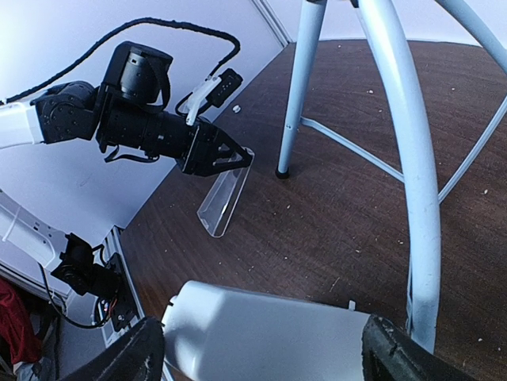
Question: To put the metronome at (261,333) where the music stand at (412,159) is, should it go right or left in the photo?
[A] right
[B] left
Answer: A

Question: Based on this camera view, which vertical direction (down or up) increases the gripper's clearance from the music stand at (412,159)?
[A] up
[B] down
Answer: B

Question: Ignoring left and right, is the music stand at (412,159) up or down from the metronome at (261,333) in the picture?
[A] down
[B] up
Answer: B

